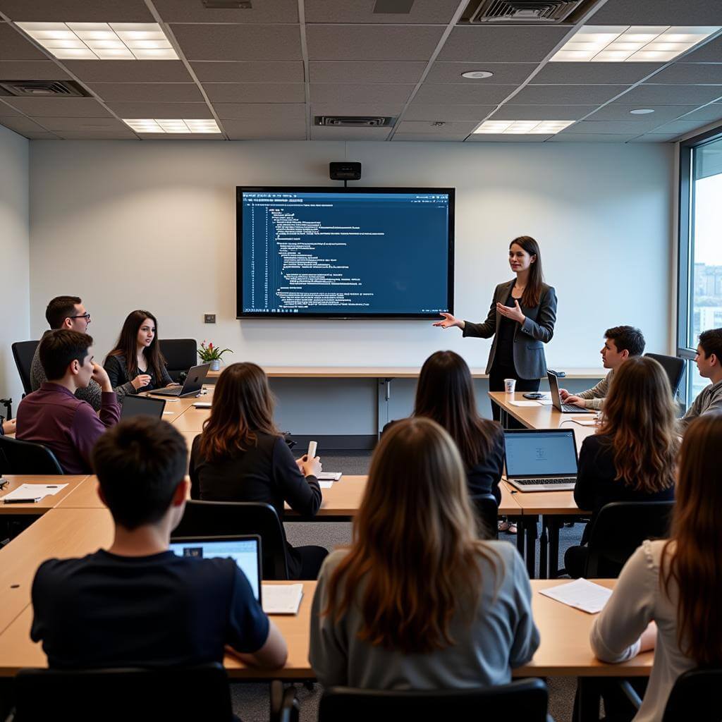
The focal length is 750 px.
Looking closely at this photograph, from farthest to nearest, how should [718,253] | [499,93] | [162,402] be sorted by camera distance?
[718,253], [499,93], [162,402]

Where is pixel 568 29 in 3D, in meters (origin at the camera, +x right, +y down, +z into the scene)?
(1.09, -1.74, 3.95)

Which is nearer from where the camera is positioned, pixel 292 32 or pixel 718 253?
pixel 292 32

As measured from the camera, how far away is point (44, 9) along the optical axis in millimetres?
3691

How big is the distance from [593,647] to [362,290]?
551 centimetres

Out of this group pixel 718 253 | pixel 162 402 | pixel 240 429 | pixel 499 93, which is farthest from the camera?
pixel 718 253

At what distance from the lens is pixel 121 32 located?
13.3ft

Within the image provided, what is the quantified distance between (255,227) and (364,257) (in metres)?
1.05

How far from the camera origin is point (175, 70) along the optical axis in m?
4.71

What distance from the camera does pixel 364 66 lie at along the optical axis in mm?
4594

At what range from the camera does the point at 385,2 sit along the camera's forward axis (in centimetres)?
355

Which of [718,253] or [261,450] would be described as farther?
[718,253]

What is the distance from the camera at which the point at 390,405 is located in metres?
7.23

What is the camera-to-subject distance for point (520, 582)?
141cm

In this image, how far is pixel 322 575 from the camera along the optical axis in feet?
4.72

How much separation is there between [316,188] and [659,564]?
5876mm

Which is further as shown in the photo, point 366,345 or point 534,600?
point 366,345

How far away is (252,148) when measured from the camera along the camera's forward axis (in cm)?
701

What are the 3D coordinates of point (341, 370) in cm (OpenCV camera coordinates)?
(-18, 9, 687)

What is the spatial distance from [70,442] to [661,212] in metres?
5.95

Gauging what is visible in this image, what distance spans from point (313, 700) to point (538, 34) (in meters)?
3.42

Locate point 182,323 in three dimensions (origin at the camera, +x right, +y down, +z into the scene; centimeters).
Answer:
(-169, -35, 716)

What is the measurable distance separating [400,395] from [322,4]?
425 centimetres
